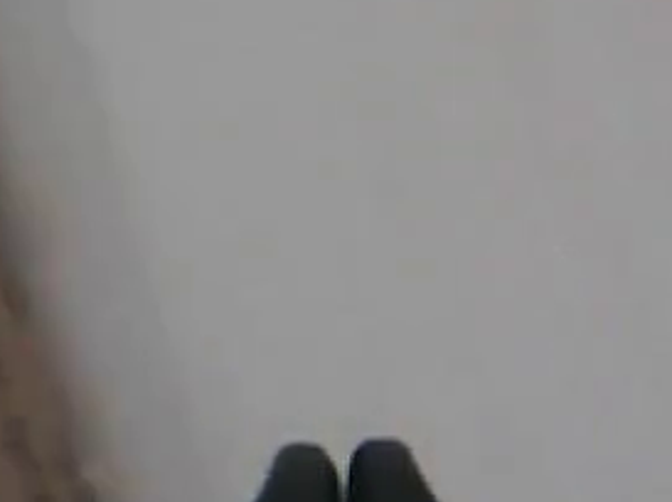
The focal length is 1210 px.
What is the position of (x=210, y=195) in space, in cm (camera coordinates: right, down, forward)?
(-2.3, -1.0, 22.4)

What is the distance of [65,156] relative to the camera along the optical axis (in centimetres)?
22.5

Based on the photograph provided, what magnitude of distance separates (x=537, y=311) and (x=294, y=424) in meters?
0.050

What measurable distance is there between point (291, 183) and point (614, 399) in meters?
0.072

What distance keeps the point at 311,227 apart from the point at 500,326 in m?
0.040

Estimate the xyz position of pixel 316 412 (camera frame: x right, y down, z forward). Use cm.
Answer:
(-0.4, 3.0, 22.9)

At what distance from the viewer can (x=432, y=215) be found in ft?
0.730

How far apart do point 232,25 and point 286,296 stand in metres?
0.051

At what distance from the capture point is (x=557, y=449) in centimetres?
22.7

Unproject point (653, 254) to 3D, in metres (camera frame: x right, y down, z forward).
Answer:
(0.058, 0.001, 0.221)

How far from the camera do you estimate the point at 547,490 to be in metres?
0.228

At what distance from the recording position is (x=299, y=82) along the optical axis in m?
0.220

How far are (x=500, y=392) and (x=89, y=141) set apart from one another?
8.9 cm

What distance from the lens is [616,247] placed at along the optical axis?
0.221m

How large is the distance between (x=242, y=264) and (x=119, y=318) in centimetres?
2.6

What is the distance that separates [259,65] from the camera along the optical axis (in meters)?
0.220

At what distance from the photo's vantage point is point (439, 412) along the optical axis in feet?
0.747

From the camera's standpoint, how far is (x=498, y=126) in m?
0.220
